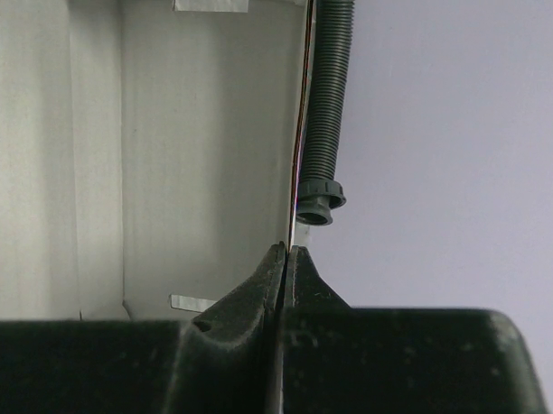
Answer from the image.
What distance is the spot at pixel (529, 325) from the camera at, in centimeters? 59
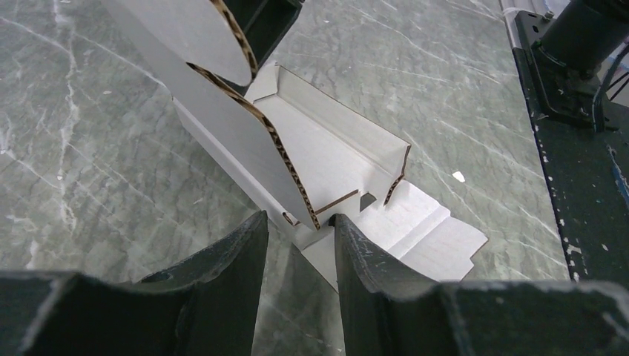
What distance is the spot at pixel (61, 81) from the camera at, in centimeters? 24
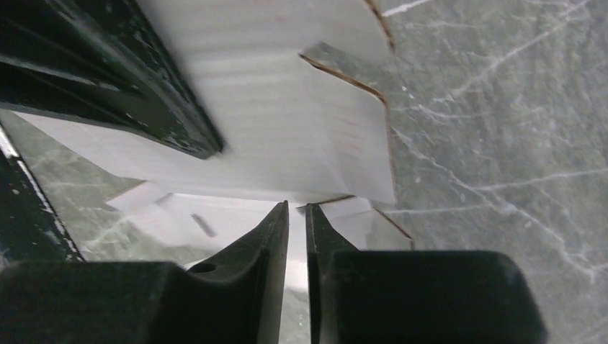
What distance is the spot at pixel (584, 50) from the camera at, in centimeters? 30
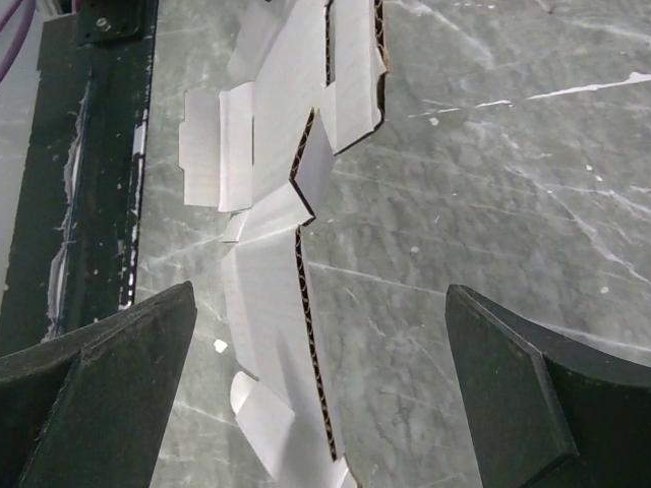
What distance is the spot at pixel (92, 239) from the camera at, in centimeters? 38
